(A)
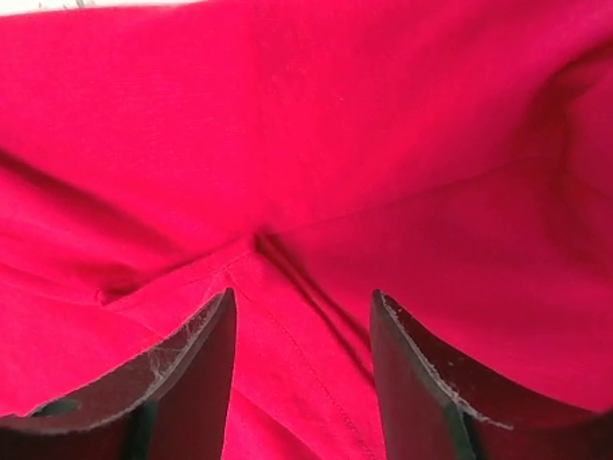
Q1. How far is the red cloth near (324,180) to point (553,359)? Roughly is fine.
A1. From the red cloth near (324,180) to point (553,359) it is 8 cm.

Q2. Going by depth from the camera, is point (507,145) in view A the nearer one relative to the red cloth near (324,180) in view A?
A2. Yes.

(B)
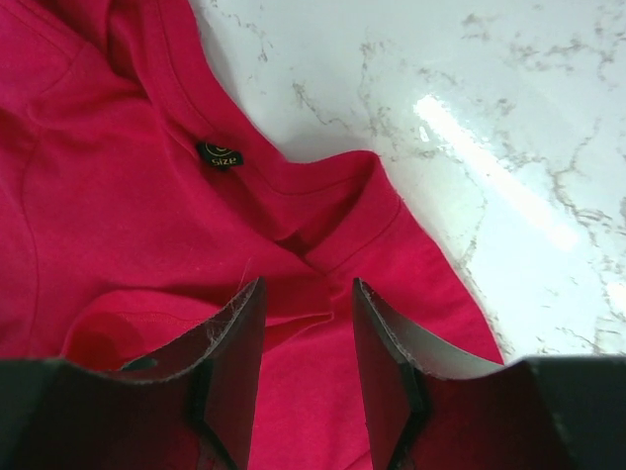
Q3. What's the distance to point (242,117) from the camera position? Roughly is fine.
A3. Measured from the camera, point (242,117) is 17 cm away.

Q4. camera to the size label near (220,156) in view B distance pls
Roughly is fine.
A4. The z-distance from the camera to the size label near (220,156) in view B is 17 cm.

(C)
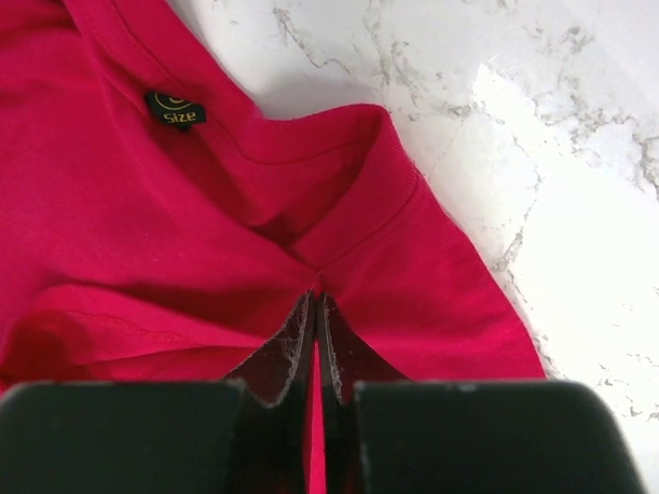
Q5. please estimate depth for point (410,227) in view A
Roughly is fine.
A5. The scene depth at point (410,227) in view A is 15 cm.

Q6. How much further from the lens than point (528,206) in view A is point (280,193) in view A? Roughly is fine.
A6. The depth gap between point (528,206) in view A and the farther point (280,193) in view A is 3 cm.

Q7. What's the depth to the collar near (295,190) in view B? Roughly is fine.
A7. From the lens, the collar near (295,190) in view B is about 17 cm away.

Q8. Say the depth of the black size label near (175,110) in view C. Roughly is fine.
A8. The black size label near (175,110) in view C is at a depth of 13 cm.

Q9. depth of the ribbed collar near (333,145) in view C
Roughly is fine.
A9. The ribbed collar near (333,145) in view C sits 13 cm from the camera.

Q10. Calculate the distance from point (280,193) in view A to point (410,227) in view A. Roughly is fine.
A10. Point (280,193) in view A and point (410,227) in view A are 4 cm apart.

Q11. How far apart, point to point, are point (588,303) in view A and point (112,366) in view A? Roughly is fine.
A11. Taking depth into account, point (588,303) in view A and point (112,366) in view A are 17 cm apart.

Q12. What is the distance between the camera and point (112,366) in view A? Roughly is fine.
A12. The range from the camera to point (112,366) in view A is 21 cm.

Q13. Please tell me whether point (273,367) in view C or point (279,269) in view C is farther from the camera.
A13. Of point (273,367) in view C and point (279,269) in view C, the more remote from the camera is point (279,269) in view C.

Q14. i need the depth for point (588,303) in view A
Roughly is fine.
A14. By my estimate, point (588,303) in view A is 14 cm from the camera.

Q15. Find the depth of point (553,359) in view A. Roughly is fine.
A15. The depth of point (553,359) in view A is 15 cm.

